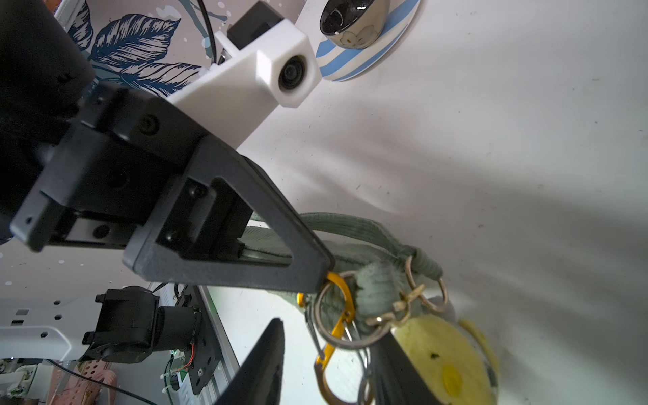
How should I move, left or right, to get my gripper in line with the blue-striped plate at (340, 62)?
Right.

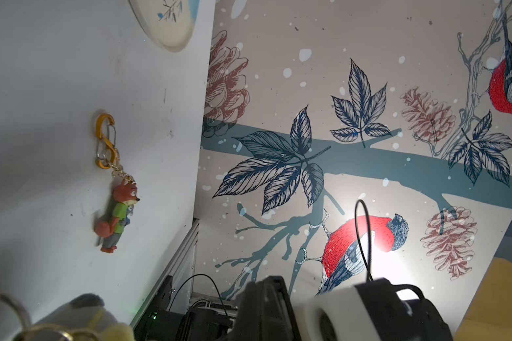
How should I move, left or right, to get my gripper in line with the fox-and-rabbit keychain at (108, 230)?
Left.

